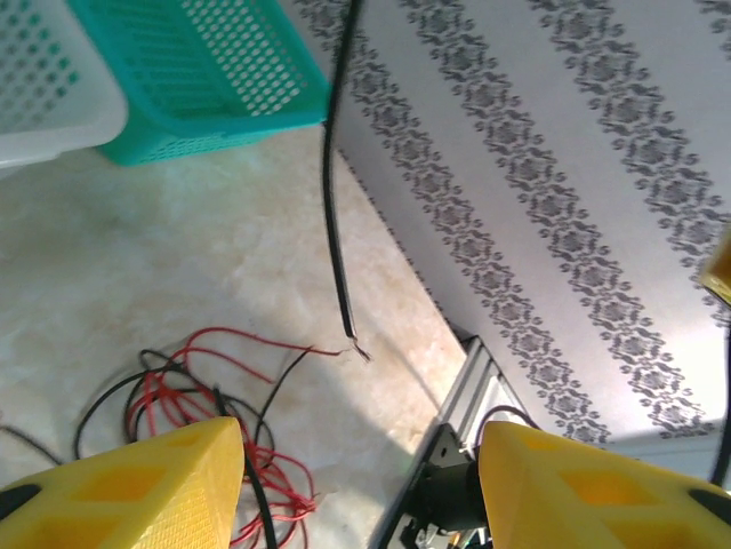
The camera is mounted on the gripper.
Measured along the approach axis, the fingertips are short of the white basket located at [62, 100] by 23.6 centimetres.
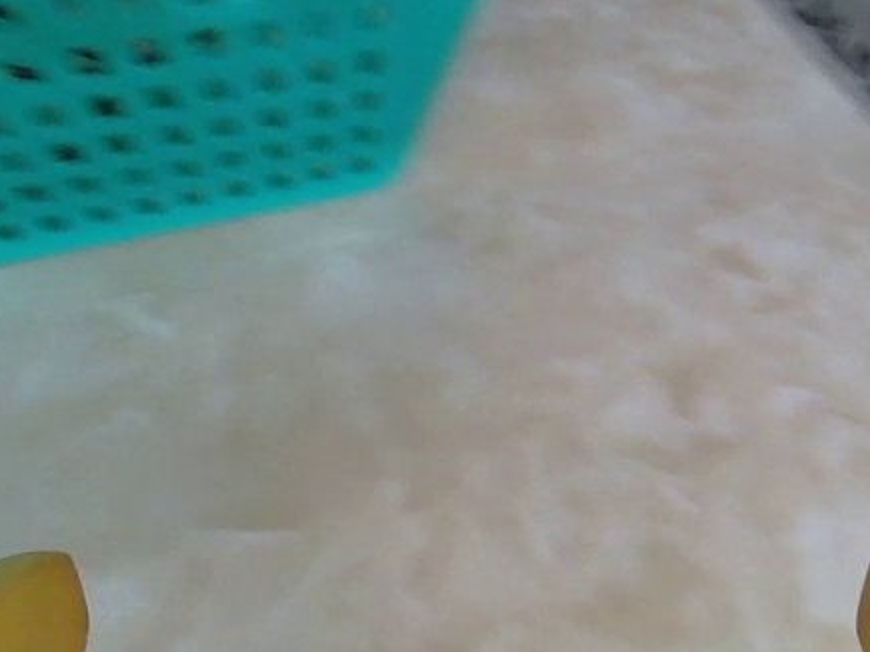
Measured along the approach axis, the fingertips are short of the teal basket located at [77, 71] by 7.6 centimetres.
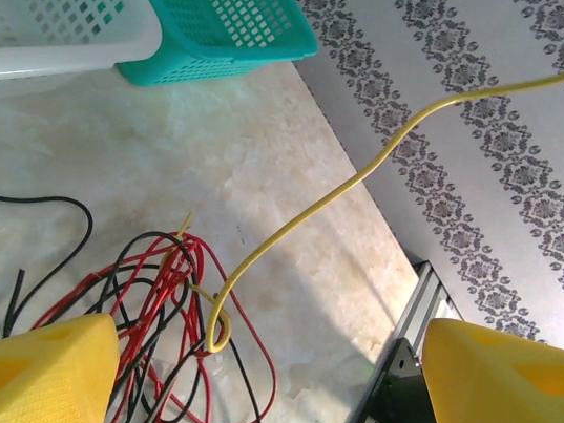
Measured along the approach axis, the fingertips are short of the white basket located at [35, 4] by 29.7 centimetres.
